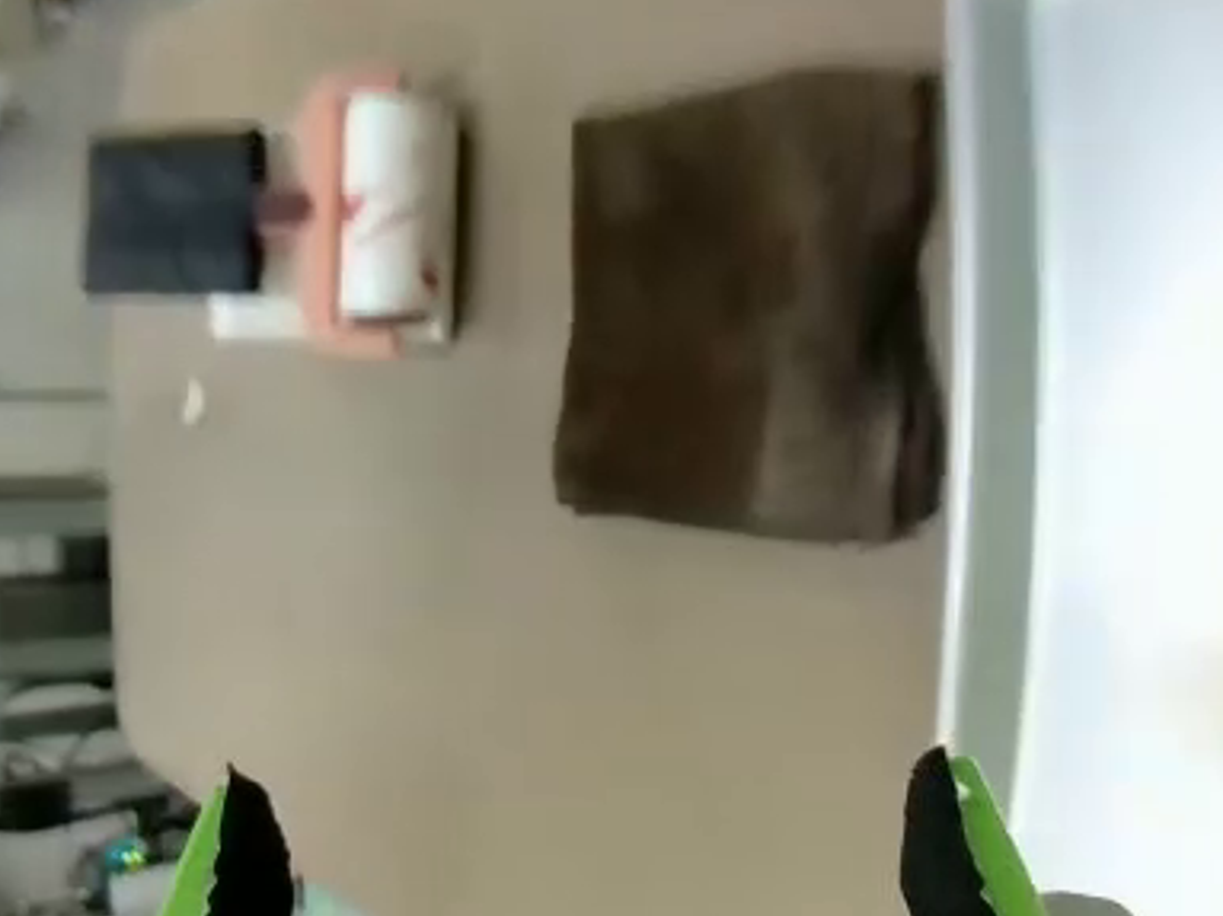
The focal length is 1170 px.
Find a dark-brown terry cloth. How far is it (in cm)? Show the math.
Pixel: (748, 390)
Edge pixels: (750, 84), (750, 531)
Apparent size = 531 - 84 = 447 px
Physical size ≈ 16.0 cm
Distance from the camera = focal length × physical size / apparent size = 1170 × 16.0 / 447 = 41.9 cm
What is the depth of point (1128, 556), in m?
0.307
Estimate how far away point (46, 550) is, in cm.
224.6
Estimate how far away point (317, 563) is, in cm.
65.6
